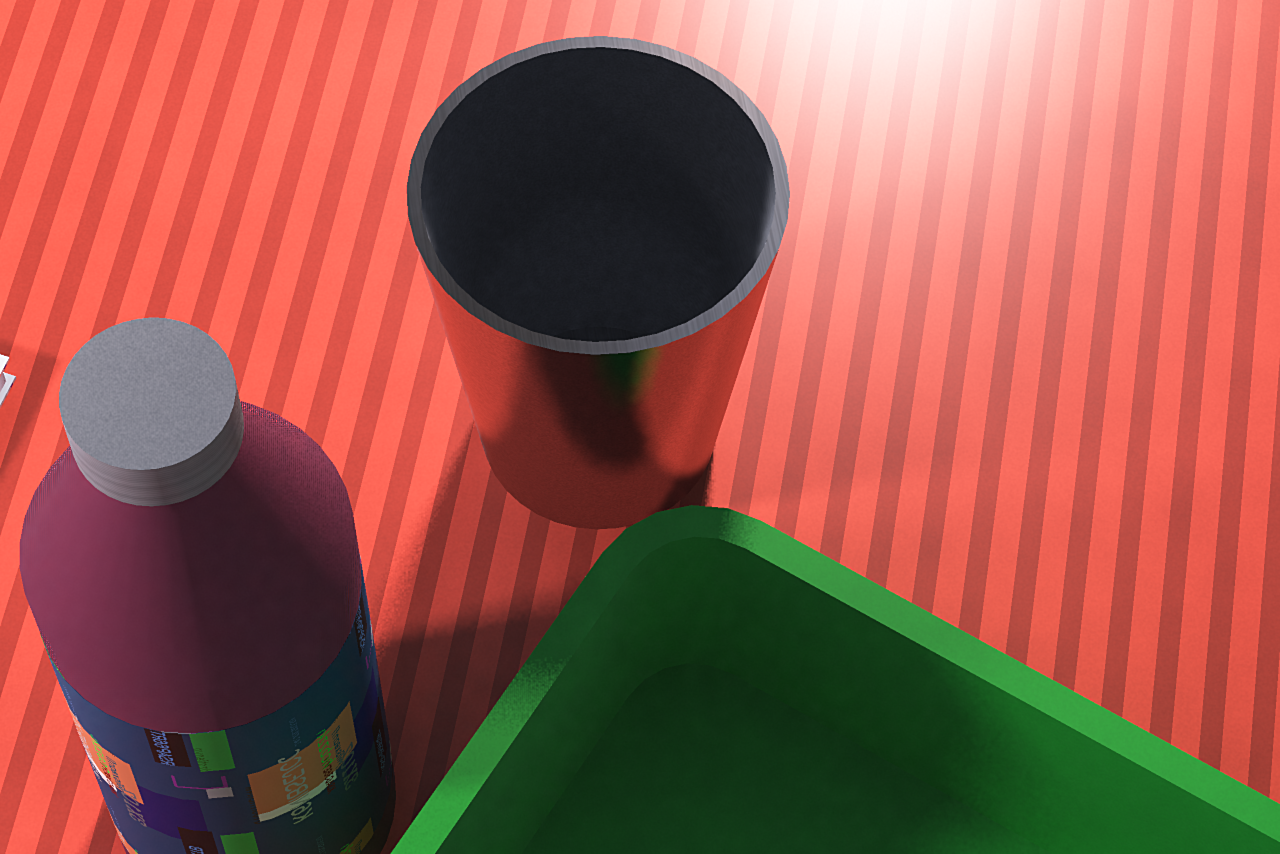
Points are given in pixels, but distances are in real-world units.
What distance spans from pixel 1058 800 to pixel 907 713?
0.122 ft

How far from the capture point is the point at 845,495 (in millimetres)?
692

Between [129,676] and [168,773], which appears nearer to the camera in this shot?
[129,676]

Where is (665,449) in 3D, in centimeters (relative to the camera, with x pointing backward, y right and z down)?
(-65.1, 0.6, 0.5)

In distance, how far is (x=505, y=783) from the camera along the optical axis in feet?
1.968

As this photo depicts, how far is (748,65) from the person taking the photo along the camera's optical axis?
2.474 feet

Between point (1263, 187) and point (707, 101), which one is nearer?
point (707, 101)

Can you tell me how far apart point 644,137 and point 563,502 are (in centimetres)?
8.7

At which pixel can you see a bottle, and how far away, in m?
[206, 609], 0.518 m

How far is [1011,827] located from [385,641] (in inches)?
5.85

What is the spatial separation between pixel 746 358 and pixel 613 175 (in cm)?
6.9

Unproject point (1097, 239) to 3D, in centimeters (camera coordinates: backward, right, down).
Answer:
(-72.9, 11.4, -4.7)

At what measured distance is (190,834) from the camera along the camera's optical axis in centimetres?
58.9

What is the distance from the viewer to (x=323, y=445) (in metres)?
0.697

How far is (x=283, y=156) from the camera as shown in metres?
0.738

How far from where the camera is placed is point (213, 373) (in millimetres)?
497

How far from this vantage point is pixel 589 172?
0.664 metres

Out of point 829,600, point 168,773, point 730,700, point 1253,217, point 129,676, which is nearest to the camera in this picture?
point 129,676
